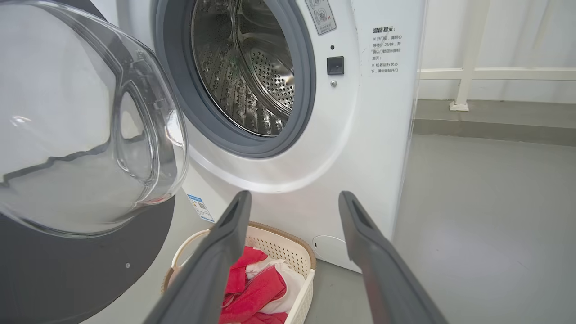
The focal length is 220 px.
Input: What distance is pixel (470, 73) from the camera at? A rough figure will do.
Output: 37 inches
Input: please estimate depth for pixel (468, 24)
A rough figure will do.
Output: 35 inches
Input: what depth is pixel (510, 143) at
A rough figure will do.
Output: 35 inches
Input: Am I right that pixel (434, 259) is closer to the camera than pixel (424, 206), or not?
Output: yes
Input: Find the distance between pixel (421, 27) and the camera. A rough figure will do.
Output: 9 inches
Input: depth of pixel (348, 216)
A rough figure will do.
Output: 4 inches
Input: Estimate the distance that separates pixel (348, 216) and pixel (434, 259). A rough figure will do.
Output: 24 inches
